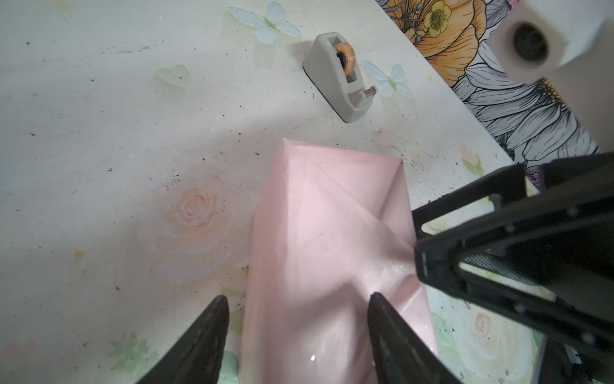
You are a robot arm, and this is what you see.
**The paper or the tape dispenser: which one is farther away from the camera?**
The tape dispenser

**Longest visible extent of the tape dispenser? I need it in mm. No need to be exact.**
119 millimetres

